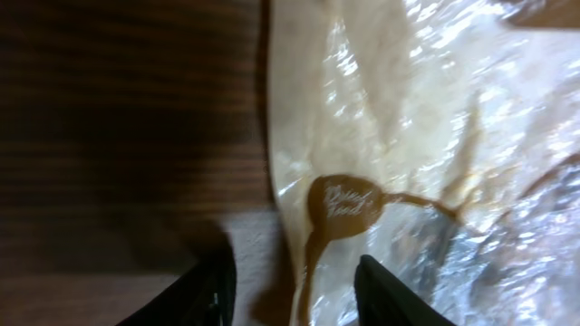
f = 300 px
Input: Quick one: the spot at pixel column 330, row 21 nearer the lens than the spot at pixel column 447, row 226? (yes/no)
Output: Yes.
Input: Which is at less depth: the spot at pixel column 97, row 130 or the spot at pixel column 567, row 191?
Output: The spot at pixel column 97, row 130.
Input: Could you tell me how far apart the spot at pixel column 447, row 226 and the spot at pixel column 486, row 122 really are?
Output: ~4.1cm.
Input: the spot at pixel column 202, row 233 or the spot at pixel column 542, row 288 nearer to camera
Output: The spot at pixel column 202, row 233.
